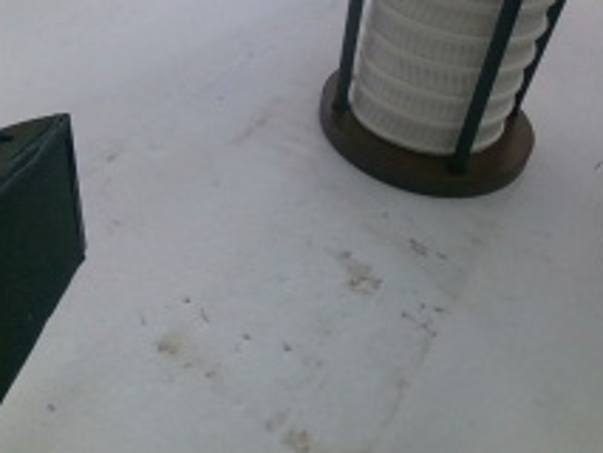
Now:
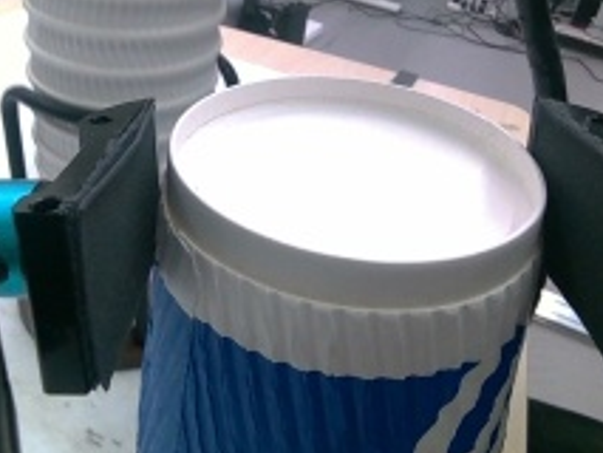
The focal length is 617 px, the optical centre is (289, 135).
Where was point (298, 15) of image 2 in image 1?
out of view
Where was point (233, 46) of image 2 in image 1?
out of view
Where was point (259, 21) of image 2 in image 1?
out of view
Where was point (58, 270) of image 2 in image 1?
on the gripper
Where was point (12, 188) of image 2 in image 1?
on the gripper
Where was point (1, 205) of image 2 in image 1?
on the gripper
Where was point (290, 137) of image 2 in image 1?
out of view
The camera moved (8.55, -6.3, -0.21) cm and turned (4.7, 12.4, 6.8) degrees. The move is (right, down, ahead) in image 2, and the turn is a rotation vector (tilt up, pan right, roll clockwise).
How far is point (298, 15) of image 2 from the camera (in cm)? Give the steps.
Match in image 1: out of view, so can't triangulate
Estimated depth ≈ 205.8 cm
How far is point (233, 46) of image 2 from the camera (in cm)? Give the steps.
Match in image 1: out of view, so can't triangulate
Estimated depth ≈ 64.9 cm
